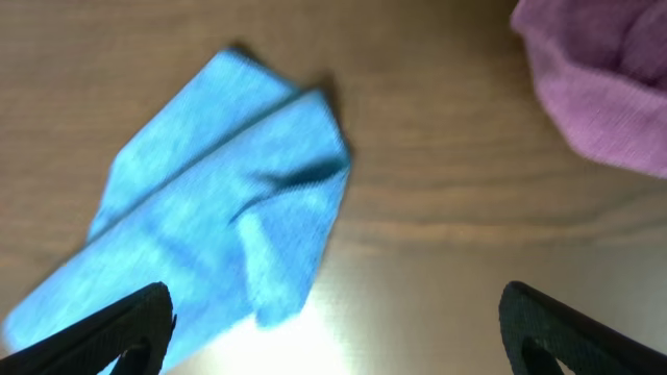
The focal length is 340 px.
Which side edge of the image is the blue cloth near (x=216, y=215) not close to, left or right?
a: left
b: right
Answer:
b
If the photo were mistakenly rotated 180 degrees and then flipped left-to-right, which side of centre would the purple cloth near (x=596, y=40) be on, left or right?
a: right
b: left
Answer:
a
